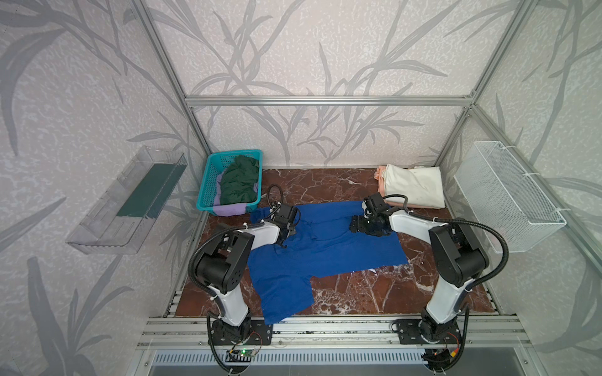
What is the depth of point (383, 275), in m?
0.878
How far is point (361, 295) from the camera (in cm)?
83.1
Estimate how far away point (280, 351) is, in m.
0.725
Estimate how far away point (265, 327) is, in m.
0.756
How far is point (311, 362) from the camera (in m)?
0.705
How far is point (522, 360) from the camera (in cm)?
70.6
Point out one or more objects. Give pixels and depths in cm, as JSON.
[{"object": "dark green t shirt", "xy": [239, 180], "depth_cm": 108.7}, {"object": "green circuit board", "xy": [234, 356], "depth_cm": 73.7}, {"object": "purple t shirt", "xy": [227, 210], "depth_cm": 94.3}, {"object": "horizontal aluminium frame bar", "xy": [447, 101], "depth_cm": 96.6}, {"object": "teal plastic laundry basket", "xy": [215, 162], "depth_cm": 117.7}]
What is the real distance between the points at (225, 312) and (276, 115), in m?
0.796
